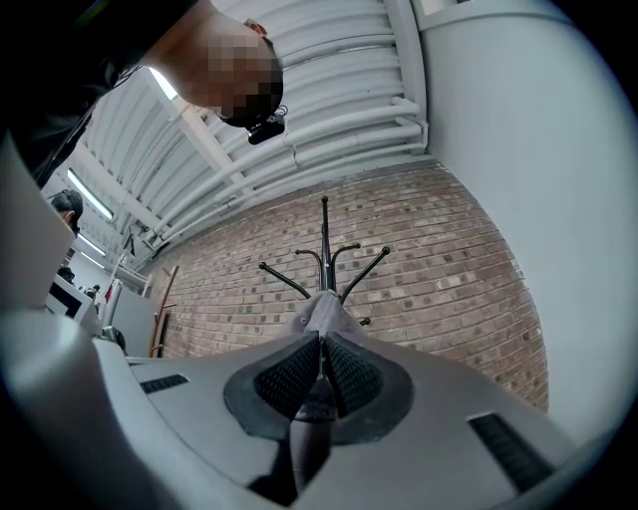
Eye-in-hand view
Can you estimate how far the point at column 198, row 171 is from the point at column 188, row 287?
[A] 27.0 inches [B] 52.4 inches [C] 101.7 inches
Answer:
B
How far back from the lens is the point at column 188, row 287?
[A] 92.7 inches [B] 44.6 inches [C] 192.5 inches [D] 399.6 inches
Answer:
B
Which is the closer of the two, the point at column 431, row 300 or the point at column 320, row 196?
[A] the point at column 320, row 196 [B] the point at column 431, row 300
Answer:
B
Need the closer of the point at column 198, row 171 and the point at column 206, row 136 to the camera.
[A] the point at column 198, row 171 [B] the point at column 206, row 136
Answer:
B
Let me know whether the point at column 198, row 209 is farther from the camera than 100 inches.
[A] Yes [B] No
Answer:
B
depth of the point at column 220, row 196
[A] 78.9 inches [B] 31.1 inches [C] 49.5 inches [D] 19.5 inches
Answer:
C
